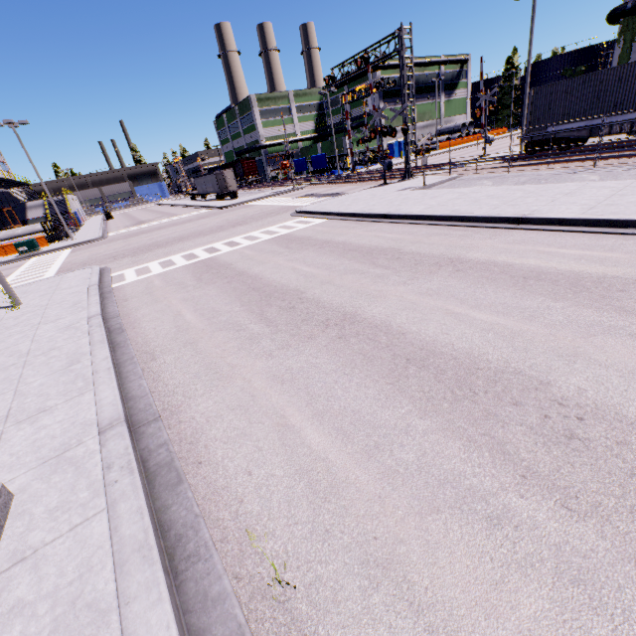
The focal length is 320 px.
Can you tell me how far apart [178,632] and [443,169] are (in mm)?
28993

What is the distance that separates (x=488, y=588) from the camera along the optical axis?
7.75ft

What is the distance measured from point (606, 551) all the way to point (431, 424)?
1678 mm

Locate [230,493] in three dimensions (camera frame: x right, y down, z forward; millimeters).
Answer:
(-958, 1911, 3465)

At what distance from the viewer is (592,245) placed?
24.7 feet

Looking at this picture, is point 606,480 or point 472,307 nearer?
point 606,480

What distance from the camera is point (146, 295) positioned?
10.7m

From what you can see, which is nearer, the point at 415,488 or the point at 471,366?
the point at 415,488

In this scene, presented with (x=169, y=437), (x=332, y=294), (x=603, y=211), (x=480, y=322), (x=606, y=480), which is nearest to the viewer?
(x=606, y=480)

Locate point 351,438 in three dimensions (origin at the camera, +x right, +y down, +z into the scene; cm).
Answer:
(40, 145, 382)

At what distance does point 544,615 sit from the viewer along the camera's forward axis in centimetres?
218

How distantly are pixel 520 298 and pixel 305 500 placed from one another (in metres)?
5.29

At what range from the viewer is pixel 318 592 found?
8.30 ft

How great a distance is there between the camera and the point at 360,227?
1389 centimetres

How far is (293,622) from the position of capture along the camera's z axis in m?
2.39

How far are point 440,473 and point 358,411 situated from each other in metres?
1.24

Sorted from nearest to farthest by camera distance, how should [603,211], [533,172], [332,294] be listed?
[332,294] < [603,211] < [533,172]

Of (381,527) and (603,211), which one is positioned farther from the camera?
(603,211)

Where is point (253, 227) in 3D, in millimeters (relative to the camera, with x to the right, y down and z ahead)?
(-3893, -5522, 19312)

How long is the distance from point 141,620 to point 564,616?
2983 millimetres

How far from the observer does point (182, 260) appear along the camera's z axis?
572 inches

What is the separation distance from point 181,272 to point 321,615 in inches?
480

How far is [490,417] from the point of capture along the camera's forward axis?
3.71m
